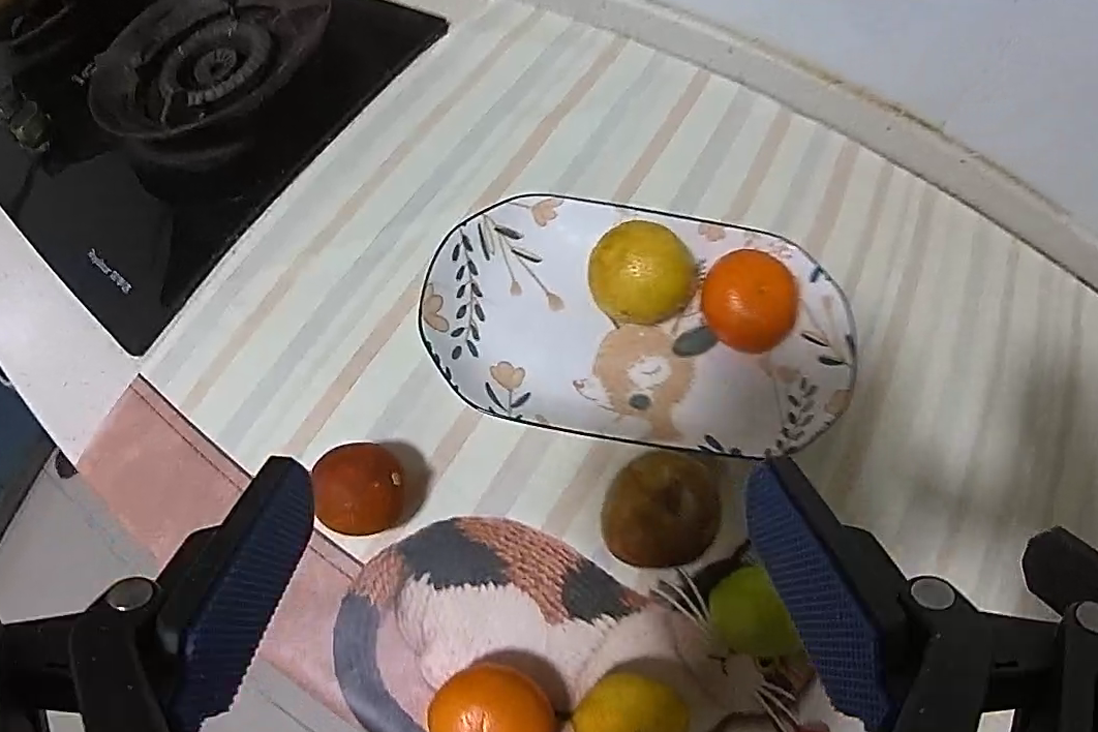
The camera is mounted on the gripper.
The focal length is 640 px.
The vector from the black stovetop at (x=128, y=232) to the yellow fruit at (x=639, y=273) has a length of 0.409 m.
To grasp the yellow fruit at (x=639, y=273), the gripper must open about 0.065 m.
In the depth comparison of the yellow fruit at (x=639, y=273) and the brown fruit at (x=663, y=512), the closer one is the brown fruit.
